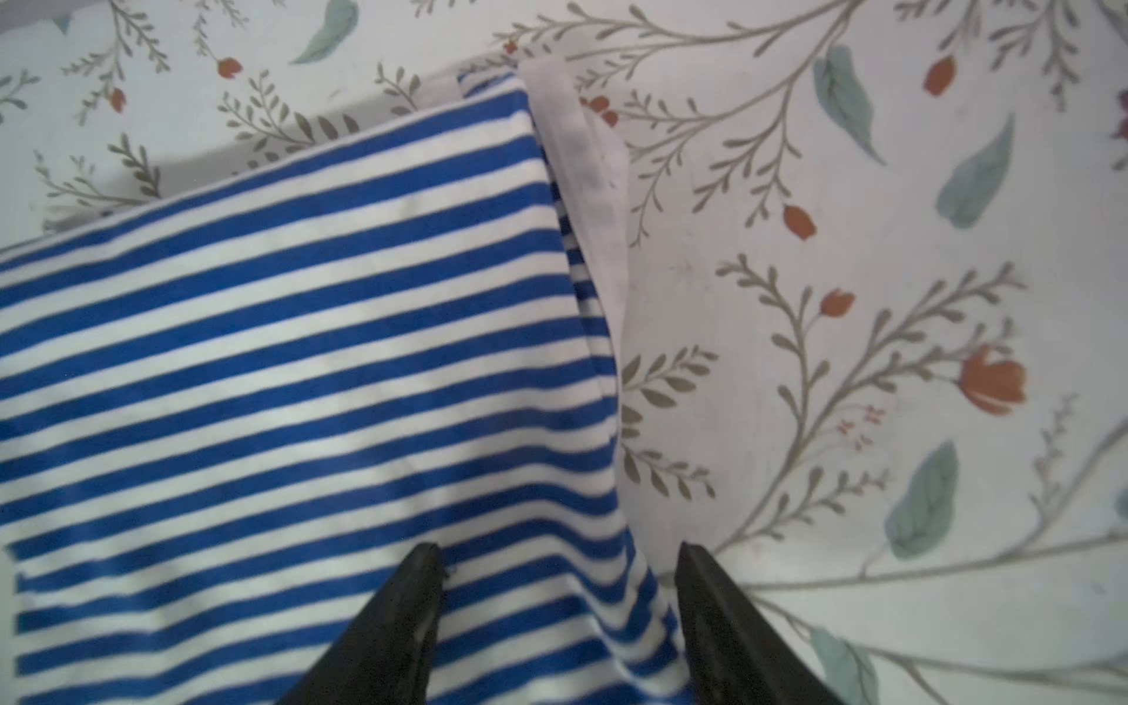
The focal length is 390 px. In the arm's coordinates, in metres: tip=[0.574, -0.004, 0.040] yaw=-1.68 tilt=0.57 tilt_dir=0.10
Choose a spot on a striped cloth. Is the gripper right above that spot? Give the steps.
Striped cloth: pixel (307, 363)
Where the gripper would land: (558, 560)
Error right in the image ≈ -0.062 m
Error up in the image ≈ 0.045 m
Image right, in the arm's axes = (cos(yaw), sin(yaw)) = (cos(-1.68), sin(-1.68)) = (-0.109, -0.994)
Image up, in the arm's axes = (-sin(yaw), cos(yaw)) = (0.994, -0.109)
Move = error right * image right + error up * image up = -0.062 * (-0.109, -0.994) + 0.045 * (0.994, -0.109) = (0.051, 0.057) m
New position = tip + move = (0.574, -0.004) + (0.051, 0.057) = (0.625, 0.053) m
Distance to move = sqrt(0.051^2 + 0.057^2) = 0.076 m
Lined up (within 0.02 m)? 0.076 >= 0.02, so no
